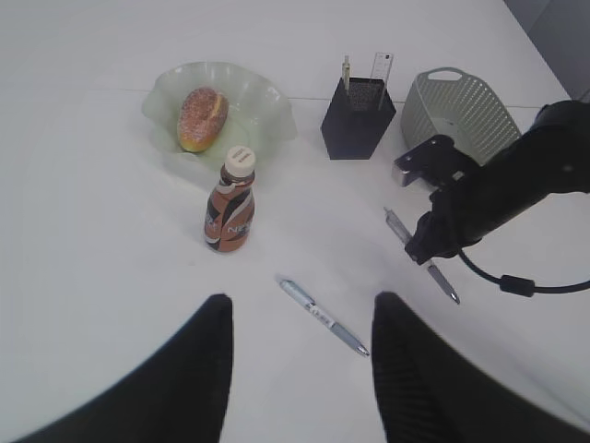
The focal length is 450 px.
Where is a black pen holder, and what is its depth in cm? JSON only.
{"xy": [357, 119], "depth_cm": 65.6}
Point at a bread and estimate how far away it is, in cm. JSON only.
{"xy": [204, 113], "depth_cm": 64.2}
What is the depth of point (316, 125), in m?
0.764
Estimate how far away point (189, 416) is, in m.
0.077
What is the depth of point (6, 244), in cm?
53.3
